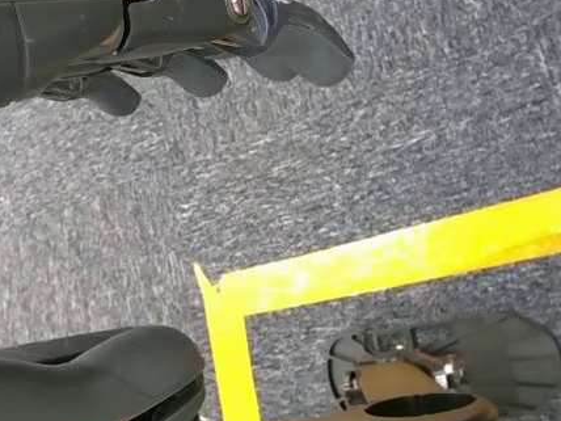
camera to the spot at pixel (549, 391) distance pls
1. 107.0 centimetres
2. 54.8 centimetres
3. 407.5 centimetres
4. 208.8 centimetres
2
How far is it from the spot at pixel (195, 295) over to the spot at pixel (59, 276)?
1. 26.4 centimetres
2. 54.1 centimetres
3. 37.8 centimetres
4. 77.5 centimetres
1
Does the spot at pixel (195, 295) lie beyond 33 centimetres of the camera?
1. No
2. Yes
2
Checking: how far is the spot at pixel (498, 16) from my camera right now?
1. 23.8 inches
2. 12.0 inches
1
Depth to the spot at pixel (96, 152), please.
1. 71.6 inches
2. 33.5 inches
2
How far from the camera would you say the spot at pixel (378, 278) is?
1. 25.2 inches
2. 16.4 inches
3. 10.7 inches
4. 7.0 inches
1
